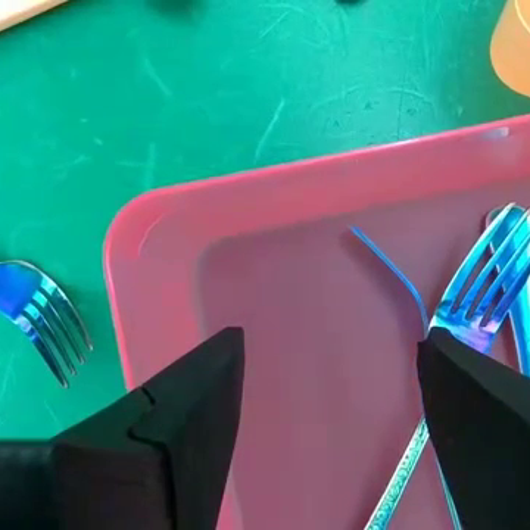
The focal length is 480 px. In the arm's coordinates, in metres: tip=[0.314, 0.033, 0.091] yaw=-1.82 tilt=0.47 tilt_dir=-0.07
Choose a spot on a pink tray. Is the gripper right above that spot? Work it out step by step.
Pink tray: at (236, 252)
Where the gripper would land: (331, 335)
Gap right in the picture ≈ -0.040 m
Gap up in the picture ≈ 0.034 m
Picture right, in the arm's axes = (cos(yaw), sin(yaw)) = (cos(-1.82), sin(-1.82)) = (-0.247, -0.969)
Picture up, in the arm's axes = (-sin(yaw), cos(yaw)) = (0.969, -0.247)
Move = gap right * picture right + gap up * picture up = -0.040 * (-0.247, -0.969) + 0.034 * (0.969, -0.247) = (0.043, 0.030) m
Target = tip + move = (0.314, 0.033) + (0.043, 0.030) = (0.357, 0.063) m
Length of the move = sqrt(0.043^2 + 0.030^2) = 0.052 m
Lined up (within 0.02 m)? 0.052 >= 0.02, so no
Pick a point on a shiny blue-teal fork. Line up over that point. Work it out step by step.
Shiny blue-teal fork: at (30, 299)
Where the gripper would land: (331, 335)
Gap right in the picture ≈ -0.128 m
Gap up in the picture ≈ 0.015 m
Picture right, in the arm's axes = (cos(yaw), sin(yaw)) = (cos(-1.82), sin(-1.82)) = (-0.247, -0.969)
Picture up, in the arm's axes = (-sin(yaw), cos(yaw)) = (0.969, -0.247)
Move = gap right * picture right + gap up * picture up = -0.128 * (-0.247, -0.969) + 0.015 * (0.969, -0.247) = (0.046, 0.120) m
Target = tip + move = (0.314, 0.033) + (0.046, 0.120) = (0.360, 0.153) m
Length of the move = sqrt(0.046^2 + 0.120^2) = 0.129 m
Lined up before the move (within 0.02 m)? 0.129 >= 0.02, so no
